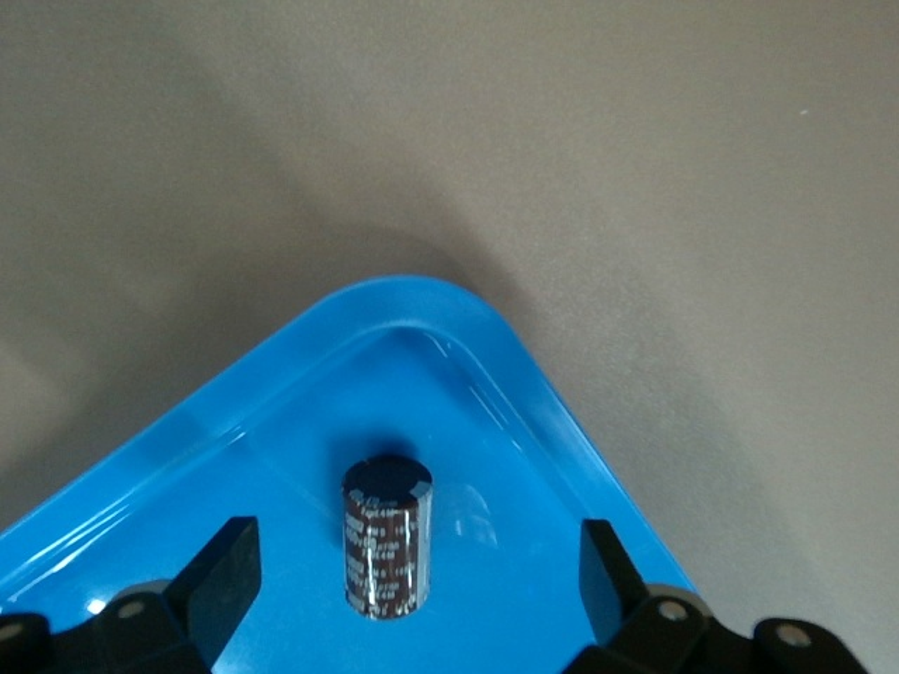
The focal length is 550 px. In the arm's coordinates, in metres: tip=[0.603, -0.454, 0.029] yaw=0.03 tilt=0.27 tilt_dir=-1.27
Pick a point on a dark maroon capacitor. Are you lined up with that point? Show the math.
Dark maroon capacitor: pixel (388, 490)
Going straight down, the gripper lands at: (419, 535)
Offset right in the picture ≈ -0.009 m
Offset up in the picture ≈ 0.012 m
Picture right, in the arm's axes = (cos(yaw), sin(yaw)) = (cos(0.03), sin(0.03)) = (1.000, 0.030)
Picture up, in the arm's axes = (-sin(yaw), cos(yaw)) = (-0.030, 1.000)
Move = offset right × picture right + offset up × picture up = -0.009 × (1.000, 0.030) + 0.012 × (-0.030, 1.000) = (-0.009, 0.012) m
Target = tip + move = (0.603, -0.454) + (-0.009, 0.012) = (0.594, -0.442) m
Length of the move = √((-0.009)² + 0.012²) = 0.015 m
Lined up (within 0.02 m)? 0.015 < 0.02, so yes
